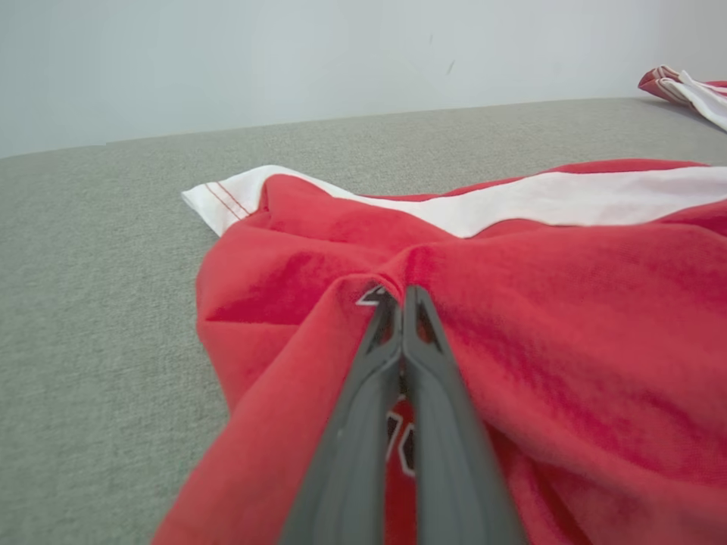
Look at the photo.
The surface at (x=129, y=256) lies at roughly 18 cm from the camera.
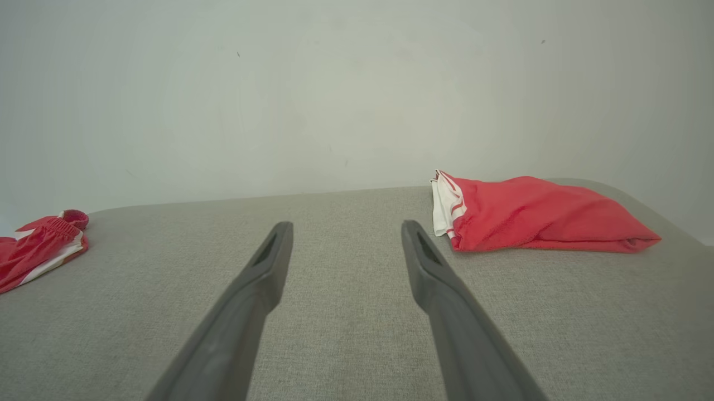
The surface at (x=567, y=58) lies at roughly 45 cm from the camera.
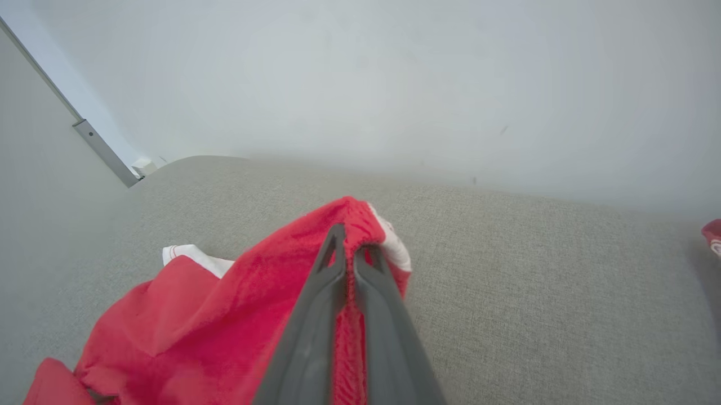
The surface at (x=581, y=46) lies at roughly 28 cm from the camera.
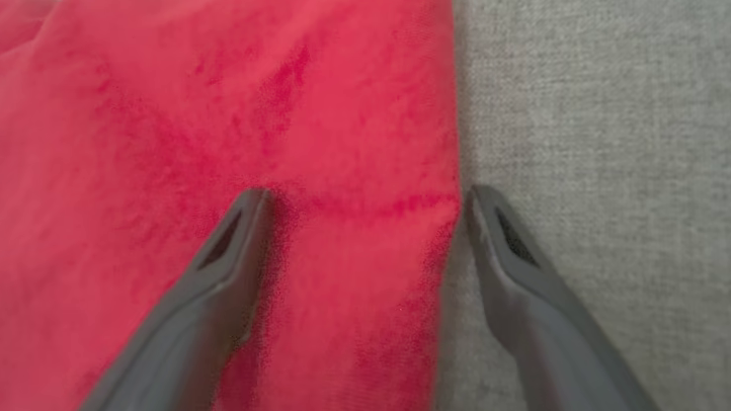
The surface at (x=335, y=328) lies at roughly 9 cm from the camera.
